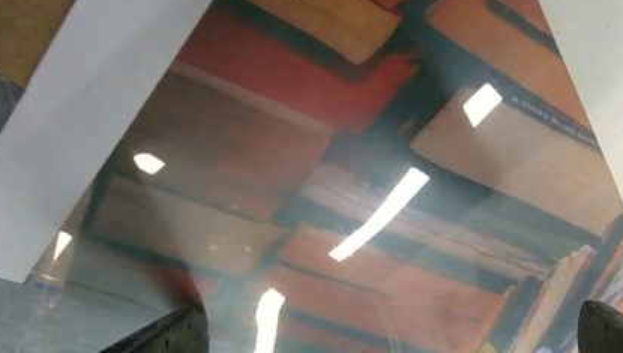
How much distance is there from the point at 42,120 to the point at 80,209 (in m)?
0.02

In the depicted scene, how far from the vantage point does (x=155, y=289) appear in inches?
5.69

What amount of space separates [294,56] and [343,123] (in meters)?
0.02

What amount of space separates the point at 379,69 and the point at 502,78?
0.03m

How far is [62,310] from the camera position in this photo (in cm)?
14.2

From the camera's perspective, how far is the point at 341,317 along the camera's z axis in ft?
0.53

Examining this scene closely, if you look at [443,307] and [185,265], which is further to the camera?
[443,307]

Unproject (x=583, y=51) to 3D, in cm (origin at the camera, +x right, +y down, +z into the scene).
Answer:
(5.7, -2.6, 13.4)

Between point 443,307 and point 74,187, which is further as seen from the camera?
point 443,307

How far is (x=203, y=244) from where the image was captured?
0.14 meters

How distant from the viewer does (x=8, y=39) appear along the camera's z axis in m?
0.11

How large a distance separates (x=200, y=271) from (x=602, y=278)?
0.373 feet

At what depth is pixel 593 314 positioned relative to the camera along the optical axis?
0.13 metres

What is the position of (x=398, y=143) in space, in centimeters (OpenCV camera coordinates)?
(1.9, -0.7, 13.6)

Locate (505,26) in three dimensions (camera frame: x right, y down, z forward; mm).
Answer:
(38, -29, 126)

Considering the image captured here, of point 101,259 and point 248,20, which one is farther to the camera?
point 101,259

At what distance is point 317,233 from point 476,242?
0.137ft

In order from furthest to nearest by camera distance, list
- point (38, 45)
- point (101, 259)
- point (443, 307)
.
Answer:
point (443, 307) > point (101, 259) > point (38, 45)

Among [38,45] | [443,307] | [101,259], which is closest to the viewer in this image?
[38,45]

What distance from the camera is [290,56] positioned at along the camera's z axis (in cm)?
12.1

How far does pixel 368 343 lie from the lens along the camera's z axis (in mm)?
171

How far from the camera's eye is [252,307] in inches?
6.06
